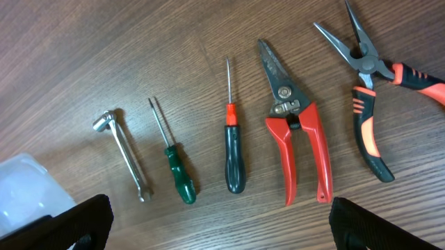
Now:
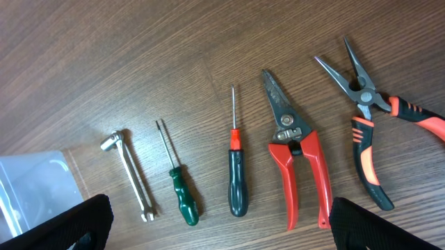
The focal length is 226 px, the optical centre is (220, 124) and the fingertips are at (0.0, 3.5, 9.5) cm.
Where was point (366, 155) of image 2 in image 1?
[366, 126]
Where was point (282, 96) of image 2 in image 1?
[279, 68]
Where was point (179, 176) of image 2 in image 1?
[174, 155]
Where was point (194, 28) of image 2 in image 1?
out of view
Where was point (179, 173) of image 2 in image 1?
[175, 152]
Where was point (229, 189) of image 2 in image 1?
[225, 167]
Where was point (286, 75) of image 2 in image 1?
[283, 45]
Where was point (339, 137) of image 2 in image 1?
[339, 108]
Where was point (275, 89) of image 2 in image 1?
[272, 61]
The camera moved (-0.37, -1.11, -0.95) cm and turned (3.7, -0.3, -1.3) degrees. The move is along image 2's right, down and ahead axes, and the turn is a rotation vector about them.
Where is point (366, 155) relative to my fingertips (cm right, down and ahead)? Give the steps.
Same point in image 1: (366, 126)
Lens distortion: small
Corrected for the turn = (366, 126) rotated by (-3.7, 0.3, 1.3) degrees = (368, 144)
Disparity in y = 144 - 155 = -11 px
Pixels from centre = 144 - 124 = 20 px
Depth = (focal length * move down - pixels from centre * move ahead) / disparity = (226 * (-1.11) - 20 * (-0.95)) / (-11) = (-250.86 - (-19)) / (-11) = -231.86 / (-11) = 21.1 cm
Right of the camera = (x - centre x) * depth / focal length = (366 - 220) * 21.1 / 226 = 13.6 cm
Down from the camera = (y - centre y) * depth / focal length = (155 - 124) * 21.1 / 226 = 2.9 cm
From the fingertips = (right, down, depth) - fingertips = (13.6, 2.9, 21.1) - (0.0, 3.5, 9.5) = (13.6, -0.6, 11.6) cm
Is that point where the fingertips would close? no
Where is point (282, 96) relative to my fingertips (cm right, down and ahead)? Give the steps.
Same point in image 1: (279, 68)
Lens distortion: small, but the parallax is too slight for a reliable depth
Depth by eye ~ 23.5 cm
Right of the camera = (x - centre x) * depth / focal length = (282 - 220) * 23.5 / 226 = 6.4 cm
Down from the camera = (y - centre y) * depth / focal length = (96 - 124) * 23.5 / 226 = -2.9 cm
From the fingertips = (right, down, depth) - fingertips = (6.4, -2.9, 23.5) - (0.0, 3.5, 9.5) = (6.4, -6.4, 14.0) cm
Is that point where the fingertips would close? no
